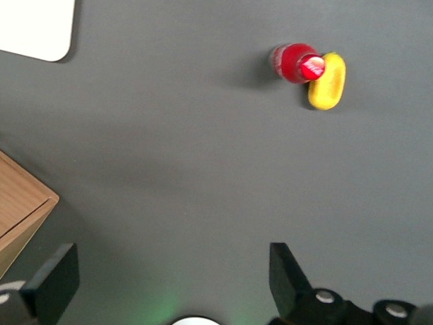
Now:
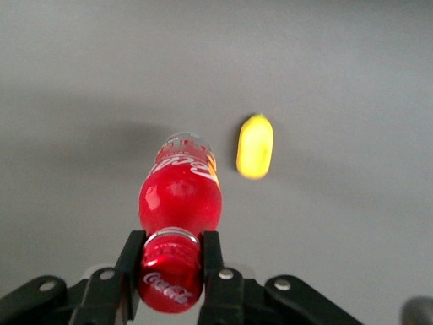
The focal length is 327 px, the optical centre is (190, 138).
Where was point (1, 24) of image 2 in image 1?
out of view
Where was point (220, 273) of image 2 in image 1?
on the gripper
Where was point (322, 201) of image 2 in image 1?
[383, 137]
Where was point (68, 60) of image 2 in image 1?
[162, 5]
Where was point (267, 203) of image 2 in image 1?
[333, 139]
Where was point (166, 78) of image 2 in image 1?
[248, 21]
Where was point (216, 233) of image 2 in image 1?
on the gripper
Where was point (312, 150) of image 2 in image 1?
[376, 88]
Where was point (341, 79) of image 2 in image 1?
[406, 22]
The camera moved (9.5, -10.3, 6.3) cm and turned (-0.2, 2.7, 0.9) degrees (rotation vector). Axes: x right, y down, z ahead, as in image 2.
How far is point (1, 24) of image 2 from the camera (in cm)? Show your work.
Same point in image 1: out of view, so can't triangulate
Depth ≈ 43.5 cm
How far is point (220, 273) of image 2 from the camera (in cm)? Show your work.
Same point in image 1: it moves with the camera, so can't triangulate
Depth ≈ 10.9 cm
